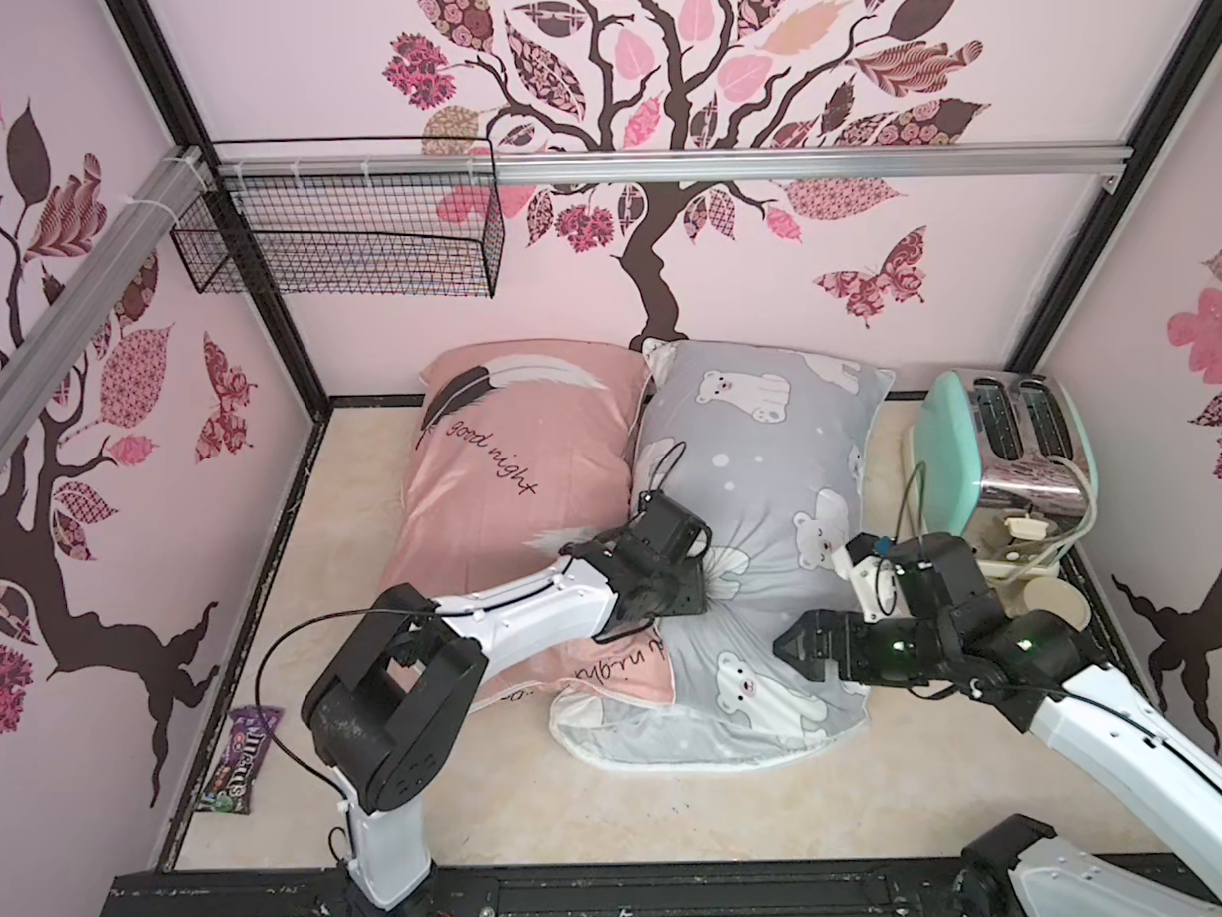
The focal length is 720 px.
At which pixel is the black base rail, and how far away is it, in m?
(489, 916), 0.743 m
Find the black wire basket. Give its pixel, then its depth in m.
(406, 237), 0.819 m
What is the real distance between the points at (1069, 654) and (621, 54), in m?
0.786
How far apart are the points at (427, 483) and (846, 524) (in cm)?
55.1
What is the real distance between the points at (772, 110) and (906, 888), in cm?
91.8
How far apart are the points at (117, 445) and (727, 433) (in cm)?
73.2
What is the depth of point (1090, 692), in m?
0.512
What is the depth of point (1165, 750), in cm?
47.7
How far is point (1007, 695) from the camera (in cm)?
54.0
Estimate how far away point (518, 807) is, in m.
0.828
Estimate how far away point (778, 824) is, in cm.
82.1
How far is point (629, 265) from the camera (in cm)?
110.5
